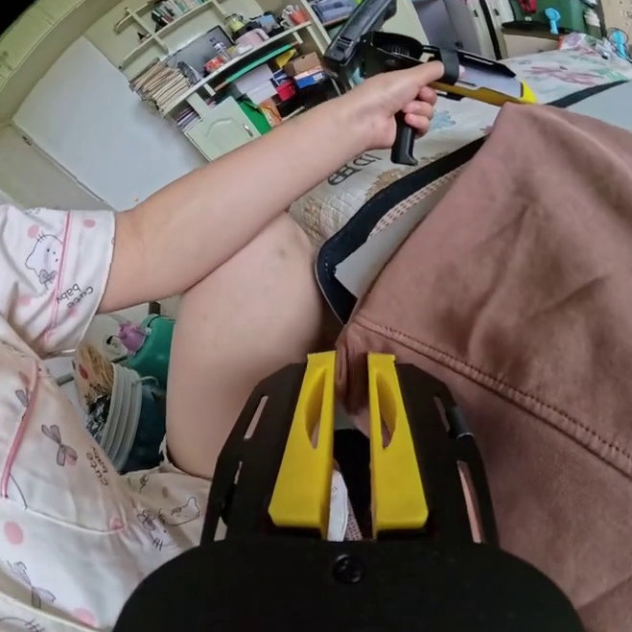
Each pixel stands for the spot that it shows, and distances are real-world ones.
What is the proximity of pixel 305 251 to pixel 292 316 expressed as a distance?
79 millimetres

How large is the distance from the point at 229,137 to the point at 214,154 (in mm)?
165

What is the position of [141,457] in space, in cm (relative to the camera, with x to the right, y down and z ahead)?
(-52.9, 38.3, 63.6)

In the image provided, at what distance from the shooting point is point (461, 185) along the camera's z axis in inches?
7.26

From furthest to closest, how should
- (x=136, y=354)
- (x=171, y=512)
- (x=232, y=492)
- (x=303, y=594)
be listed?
(x=136, y=354) → (x=171, y=512) → (x=232, y=492) → (x=303, y=594)

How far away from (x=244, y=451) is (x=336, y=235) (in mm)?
263

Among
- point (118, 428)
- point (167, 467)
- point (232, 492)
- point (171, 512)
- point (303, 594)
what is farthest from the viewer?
point (118, 428)

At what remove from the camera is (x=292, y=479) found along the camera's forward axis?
0.207 feet

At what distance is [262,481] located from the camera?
6.3 cm

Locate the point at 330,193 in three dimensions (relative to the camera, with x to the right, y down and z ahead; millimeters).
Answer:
(16, -173, 367)

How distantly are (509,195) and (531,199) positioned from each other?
0.018 meters

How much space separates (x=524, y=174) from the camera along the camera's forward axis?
16.0 centimetres

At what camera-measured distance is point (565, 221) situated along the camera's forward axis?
0.122 m

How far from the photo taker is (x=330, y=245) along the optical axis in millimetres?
289

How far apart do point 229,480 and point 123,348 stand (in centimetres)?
118.8

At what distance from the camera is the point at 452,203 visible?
0.596 ft

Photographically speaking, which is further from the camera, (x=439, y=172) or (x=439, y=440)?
(x=439, y=172)

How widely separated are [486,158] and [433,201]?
6.8 cm

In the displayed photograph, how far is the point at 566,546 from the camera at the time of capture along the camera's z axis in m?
0.051

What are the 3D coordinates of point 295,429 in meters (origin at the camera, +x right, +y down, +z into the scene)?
(-0.007, 0.035, 0.079)

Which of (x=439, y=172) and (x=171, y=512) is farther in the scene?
(x=439, y=172)

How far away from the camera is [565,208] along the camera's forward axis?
0.125 metres

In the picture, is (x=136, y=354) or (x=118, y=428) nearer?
(x=118, y=428)
